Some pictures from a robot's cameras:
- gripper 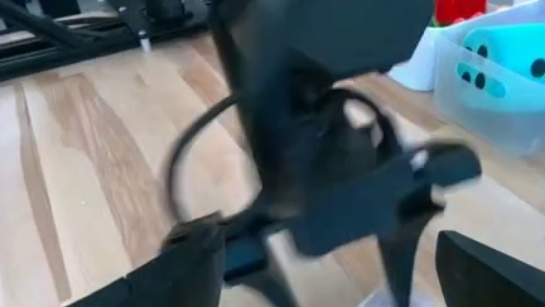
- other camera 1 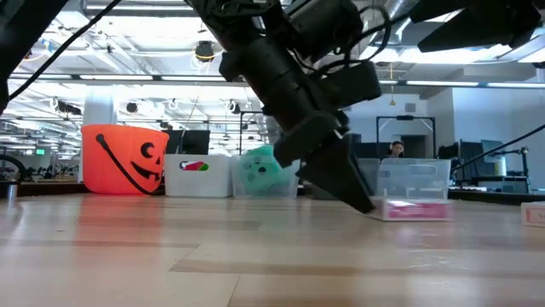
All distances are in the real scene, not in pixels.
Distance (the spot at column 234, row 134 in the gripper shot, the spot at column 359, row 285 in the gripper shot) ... 21.1 centimeters
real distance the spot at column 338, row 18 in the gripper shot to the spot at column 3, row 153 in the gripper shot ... 41.0 centimeters
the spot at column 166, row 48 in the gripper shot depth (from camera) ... 60.0 centimeters
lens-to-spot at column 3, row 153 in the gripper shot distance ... 42.8 centimeters
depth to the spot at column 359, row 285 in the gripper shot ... 28.8 centimeters
